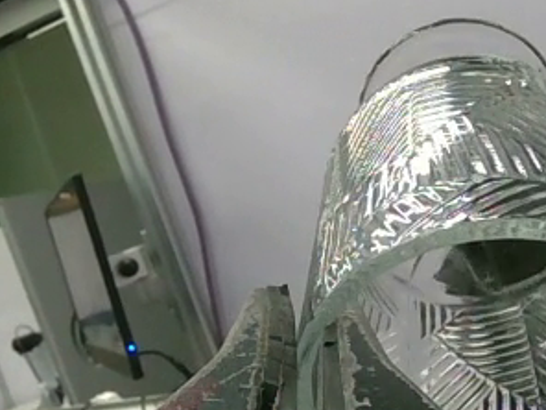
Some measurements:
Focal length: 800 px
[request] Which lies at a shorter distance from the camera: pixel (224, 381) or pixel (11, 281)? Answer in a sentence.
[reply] I'd say pixel (224, 381).
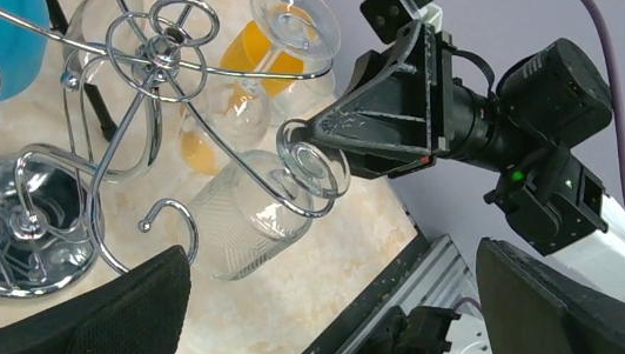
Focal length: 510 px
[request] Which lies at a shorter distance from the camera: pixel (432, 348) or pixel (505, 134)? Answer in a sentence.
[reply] I'd say pixel (505, 134).
